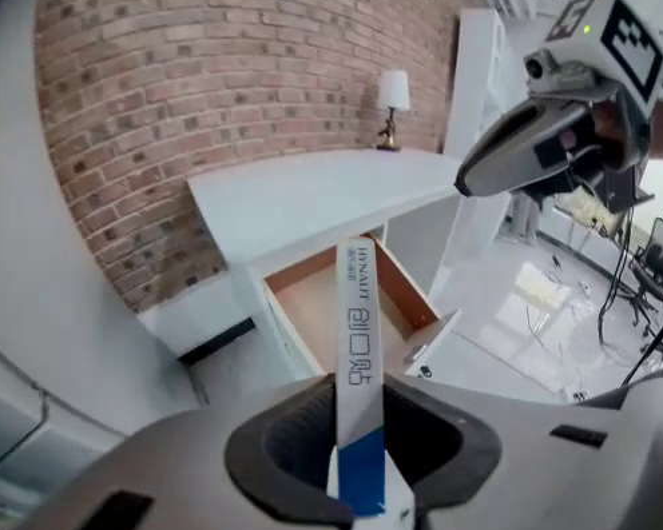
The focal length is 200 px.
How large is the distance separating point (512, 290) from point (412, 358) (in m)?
1.517

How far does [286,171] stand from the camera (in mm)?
553

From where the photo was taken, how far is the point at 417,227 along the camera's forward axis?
0.960 m

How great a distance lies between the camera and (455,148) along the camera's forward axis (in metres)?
1.329

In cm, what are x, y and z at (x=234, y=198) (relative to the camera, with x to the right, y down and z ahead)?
(-19.2, -13.3, 38.3)

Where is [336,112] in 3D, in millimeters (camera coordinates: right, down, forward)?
(5, -684, 806)

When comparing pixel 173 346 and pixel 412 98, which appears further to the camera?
pixel 412 98

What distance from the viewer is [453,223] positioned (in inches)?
31.41

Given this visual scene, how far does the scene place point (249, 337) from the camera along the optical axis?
95.7 cm

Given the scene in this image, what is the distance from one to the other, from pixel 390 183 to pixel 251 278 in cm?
37.8

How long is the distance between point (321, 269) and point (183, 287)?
0.604 metres

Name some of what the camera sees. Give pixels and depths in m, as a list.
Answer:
- small box [356,341]: 0.091 m

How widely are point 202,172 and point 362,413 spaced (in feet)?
2.609

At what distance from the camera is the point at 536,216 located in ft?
5.283

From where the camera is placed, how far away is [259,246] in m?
0.240

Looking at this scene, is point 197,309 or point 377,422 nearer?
point 377,422

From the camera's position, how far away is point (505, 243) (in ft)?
5.720

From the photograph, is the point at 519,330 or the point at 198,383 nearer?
the point at 198,383
